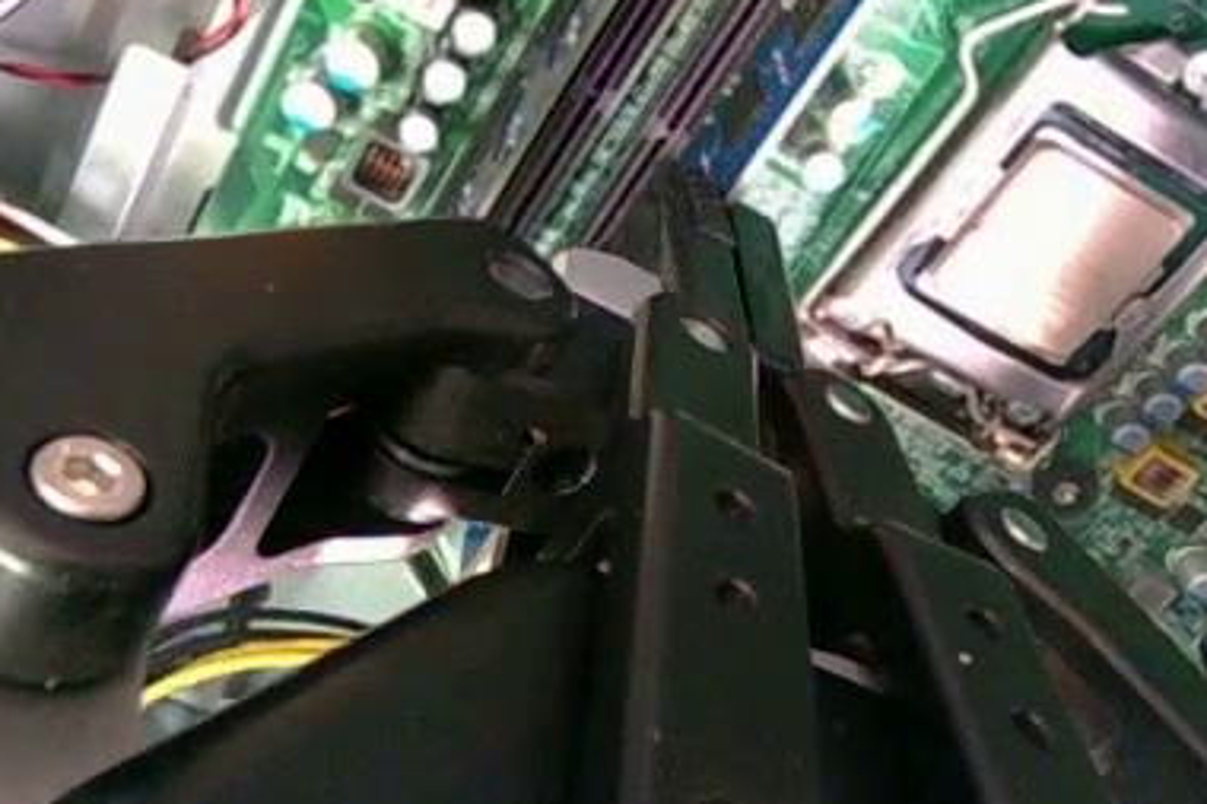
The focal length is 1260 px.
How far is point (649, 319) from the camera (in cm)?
12.4
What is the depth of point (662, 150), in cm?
19.3
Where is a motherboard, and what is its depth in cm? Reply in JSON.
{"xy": [1145, 27], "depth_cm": 18.1}
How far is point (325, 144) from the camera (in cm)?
19.7
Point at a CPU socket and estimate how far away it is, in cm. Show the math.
Location: (1037, 246)
Opposite edges: (899, 394), (1180, 92)
Size in pixels = sqrt((1180 - 899)^2 + (394 - 92)^2) = 413 px
Actual size ≈ 6.5 cm
Depth = focal length * actual size / size in pixels = 1260 * 6.5 / 413 = 19.8 cm
